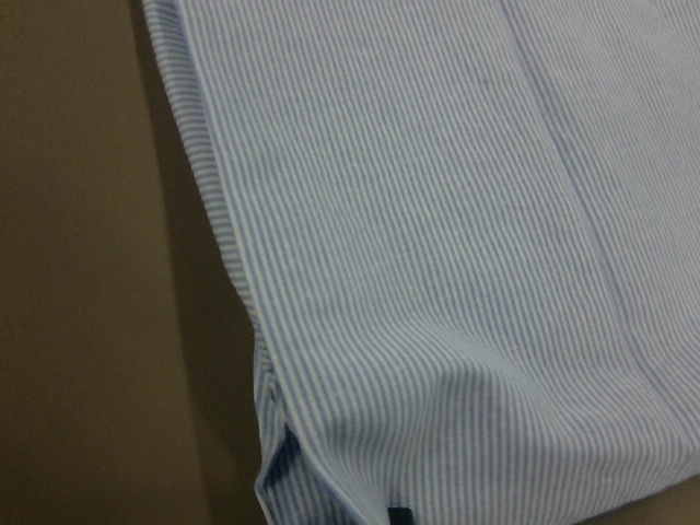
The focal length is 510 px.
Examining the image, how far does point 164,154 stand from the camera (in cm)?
16.6

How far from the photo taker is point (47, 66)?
0.530ft

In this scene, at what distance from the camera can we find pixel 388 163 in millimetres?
182

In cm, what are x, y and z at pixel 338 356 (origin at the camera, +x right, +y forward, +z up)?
(-0.4, 15.2, -2.7)

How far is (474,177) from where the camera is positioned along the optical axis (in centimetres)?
19.0

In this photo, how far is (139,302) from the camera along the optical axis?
0.15 m

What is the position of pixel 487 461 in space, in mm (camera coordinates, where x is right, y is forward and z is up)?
(43, 160, -62)

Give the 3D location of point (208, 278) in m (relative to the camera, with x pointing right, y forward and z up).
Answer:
(-0.045, 0.161, -0.004)

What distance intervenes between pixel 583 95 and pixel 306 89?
4.64 inches

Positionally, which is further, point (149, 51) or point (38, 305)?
point (149, 51)

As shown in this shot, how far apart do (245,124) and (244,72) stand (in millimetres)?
19

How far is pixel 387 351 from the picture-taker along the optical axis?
15.7 centimetres

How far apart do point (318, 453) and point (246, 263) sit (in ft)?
0.20

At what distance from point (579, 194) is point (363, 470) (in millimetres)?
135

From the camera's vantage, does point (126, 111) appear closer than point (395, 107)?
Yes

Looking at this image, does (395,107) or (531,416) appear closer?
(531,416)

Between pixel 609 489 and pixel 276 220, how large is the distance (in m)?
0.14

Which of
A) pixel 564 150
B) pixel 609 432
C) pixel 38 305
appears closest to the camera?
pixel 38 305

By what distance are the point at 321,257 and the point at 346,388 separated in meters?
0.04

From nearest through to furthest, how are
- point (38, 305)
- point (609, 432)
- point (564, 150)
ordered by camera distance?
point (38, 305) → point (609, 432) → point (564, 150)

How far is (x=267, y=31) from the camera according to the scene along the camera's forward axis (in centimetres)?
18.1

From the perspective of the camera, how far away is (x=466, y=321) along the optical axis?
0.17 m

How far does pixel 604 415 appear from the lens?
0.17m
